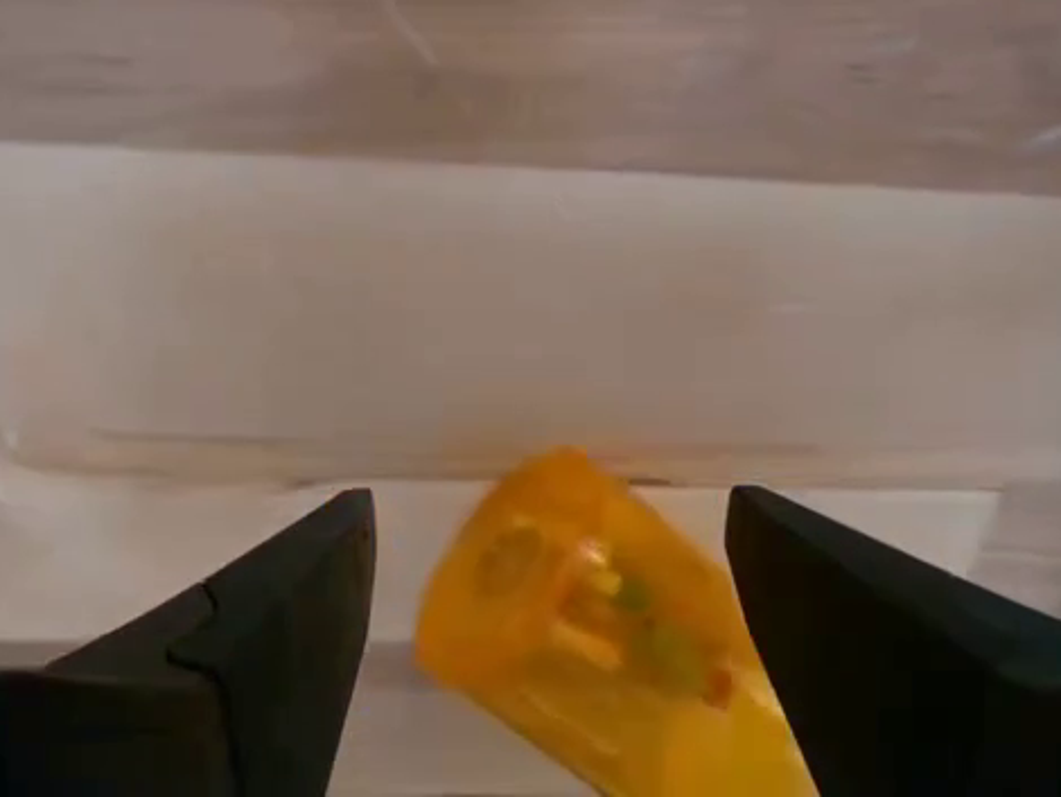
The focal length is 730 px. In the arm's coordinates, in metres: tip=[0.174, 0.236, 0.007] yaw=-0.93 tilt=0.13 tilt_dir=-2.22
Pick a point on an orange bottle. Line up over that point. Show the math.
Orange bottle: at (603, 617)
Spot straight below the gripper: (556, 467)
Error right in the image ~ 0.007 m
Error up in the image ~ -0.021 m
Image right, in the arm's axes = (cos(yaw), sin(yaw)) = (cos(-0.93), sin(-0.93)) = (0.598, -0.802)
Image up, in the arm's axes = (-sin(yaw), cos(yaw)) = (0.802, 0.598)
Move = error right * image right + error up * image up = 0.007 * (0.598, -0.802) + (-0.021) * (0.802, 0.598) = (-0.013, -0.018) m
Target = tip + move = (0.174, 0.236) + (-0.013, -0.018) = (0.161, 0.218) m
Length of the move = sqrt((-0.013)**2 + (-0.018)**2) = 0.022 m
Lined up already (within 0.02 m)? 0.022 >= 0.02, so no
